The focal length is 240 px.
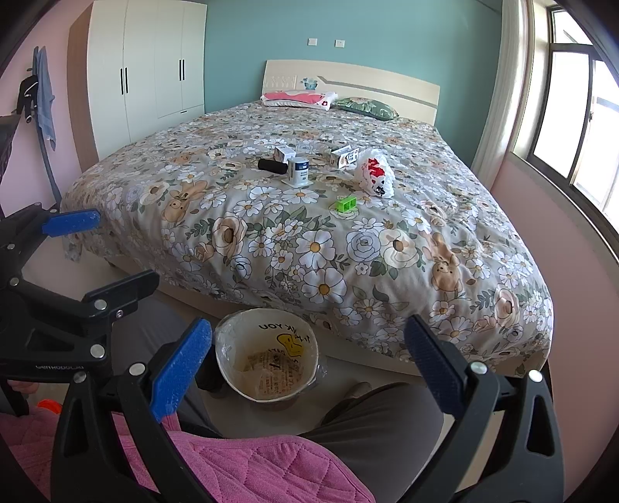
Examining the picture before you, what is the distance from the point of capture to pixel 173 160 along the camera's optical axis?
0.691m

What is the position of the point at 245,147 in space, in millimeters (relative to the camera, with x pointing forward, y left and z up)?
(774, 219, 379)

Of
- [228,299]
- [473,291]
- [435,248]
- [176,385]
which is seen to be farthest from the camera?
[228,299]

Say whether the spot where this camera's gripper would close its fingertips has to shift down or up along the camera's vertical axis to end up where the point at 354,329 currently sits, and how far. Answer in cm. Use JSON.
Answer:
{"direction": "down", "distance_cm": 12.2}

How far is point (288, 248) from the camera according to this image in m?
0.441

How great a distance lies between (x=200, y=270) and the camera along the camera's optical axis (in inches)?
20.66

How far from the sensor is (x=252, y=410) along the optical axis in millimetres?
625

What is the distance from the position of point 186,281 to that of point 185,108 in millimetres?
2615

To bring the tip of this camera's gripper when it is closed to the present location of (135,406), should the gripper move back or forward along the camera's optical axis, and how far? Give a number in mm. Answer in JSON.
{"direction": "back", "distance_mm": 78}

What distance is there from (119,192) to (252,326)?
553mm

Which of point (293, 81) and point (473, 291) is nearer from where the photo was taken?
point (473, 291)

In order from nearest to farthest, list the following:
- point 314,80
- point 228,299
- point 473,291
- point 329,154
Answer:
1. point 473,291
2. point 228,299
3. point 329,154
4. point 314,80

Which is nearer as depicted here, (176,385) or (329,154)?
(176,385)

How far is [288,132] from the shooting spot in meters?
1.011

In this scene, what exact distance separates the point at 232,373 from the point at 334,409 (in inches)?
13.63

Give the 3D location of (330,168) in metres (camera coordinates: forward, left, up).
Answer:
(0.699, -0.073, 0.264)

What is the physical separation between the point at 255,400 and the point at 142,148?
1.147 metres

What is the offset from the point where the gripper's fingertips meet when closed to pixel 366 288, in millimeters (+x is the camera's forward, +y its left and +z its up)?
(274, -104, -25)

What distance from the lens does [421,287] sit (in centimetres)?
38.4

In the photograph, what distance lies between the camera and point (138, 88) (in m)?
1.409

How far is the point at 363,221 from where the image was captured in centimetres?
46.8

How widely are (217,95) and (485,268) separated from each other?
3.118 m

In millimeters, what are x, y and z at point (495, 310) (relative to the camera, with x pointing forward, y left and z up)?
(353, -377, -113)

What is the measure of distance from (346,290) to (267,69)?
2576 mm

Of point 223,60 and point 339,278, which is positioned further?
point 223,60

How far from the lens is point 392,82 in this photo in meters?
1.724

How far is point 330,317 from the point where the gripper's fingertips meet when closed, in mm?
394
